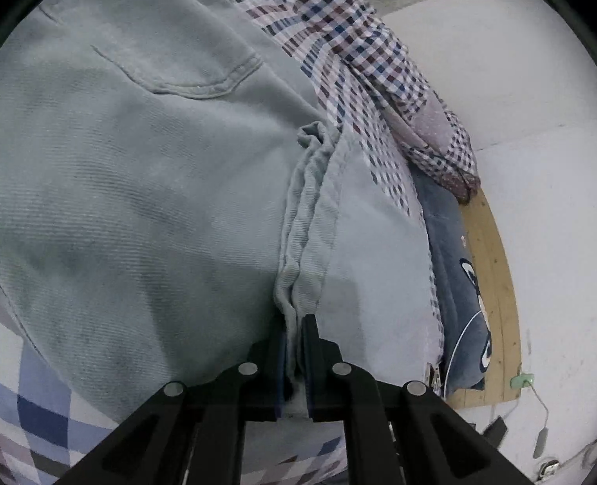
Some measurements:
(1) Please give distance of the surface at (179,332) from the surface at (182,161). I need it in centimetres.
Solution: ~8.0 centimetres
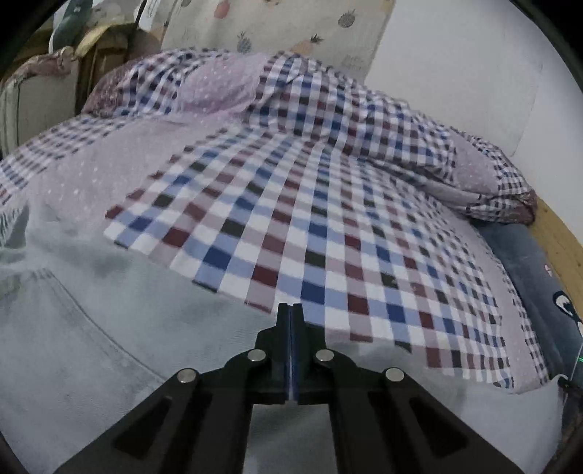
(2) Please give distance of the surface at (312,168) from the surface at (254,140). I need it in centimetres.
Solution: ~14.0 centimetres
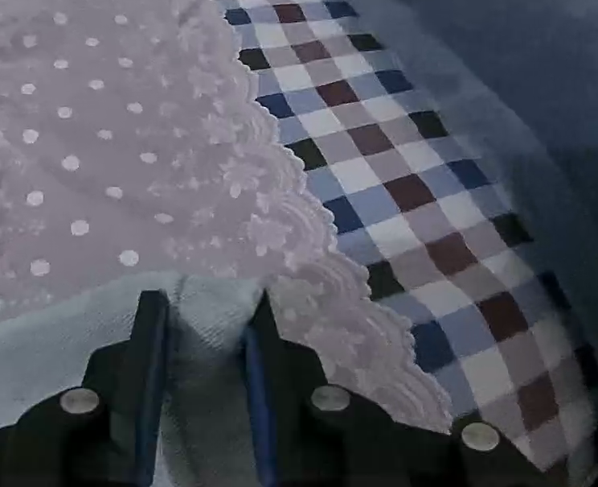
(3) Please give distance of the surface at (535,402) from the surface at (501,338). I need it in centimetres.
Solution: ~3.5 centimetres
